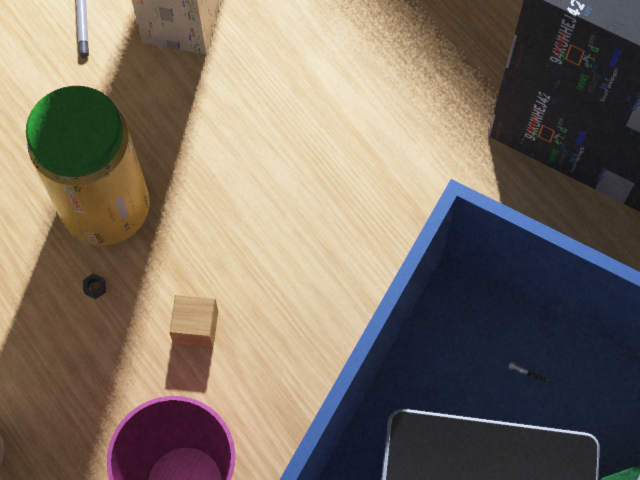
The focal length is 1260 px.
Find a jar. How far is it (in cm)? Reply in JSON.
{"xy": [88, 164], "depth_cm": 85.9}
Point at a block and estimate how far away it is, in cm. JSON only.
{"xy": [194, 321], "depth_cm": 93.2}
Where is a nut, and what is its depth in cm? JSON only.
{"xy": [91, 280], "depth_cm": 97.1}
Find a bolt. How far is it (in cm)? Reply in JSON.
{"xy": [525, 371], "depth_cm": 93.9}
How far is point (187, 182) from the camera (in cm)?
100.8
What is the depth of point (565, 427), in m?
0.930
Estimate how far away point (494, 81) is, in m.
1.041
